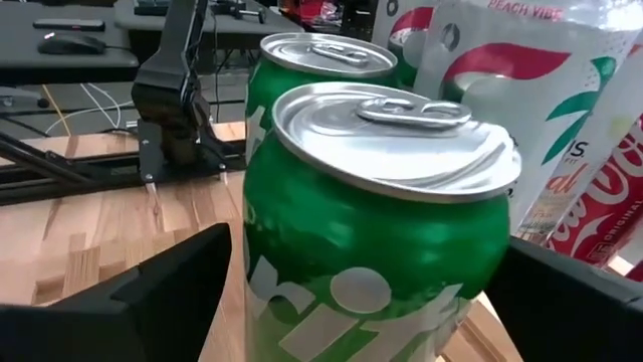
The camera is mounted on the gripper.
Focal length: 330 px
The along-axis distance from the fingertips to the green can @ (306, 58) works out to 1 in.
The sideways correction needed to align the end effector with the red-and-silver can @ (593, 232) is 6 in to the right.
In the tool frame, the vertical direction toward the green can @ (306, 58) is up.
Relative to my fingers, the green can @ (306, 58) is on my left.
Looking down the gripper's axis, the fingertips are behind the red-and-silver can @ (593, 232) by 3 in.
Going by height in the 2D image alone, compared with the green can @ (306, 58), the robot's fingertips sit lower.
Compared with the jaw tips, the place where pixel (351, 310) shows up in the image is lower.
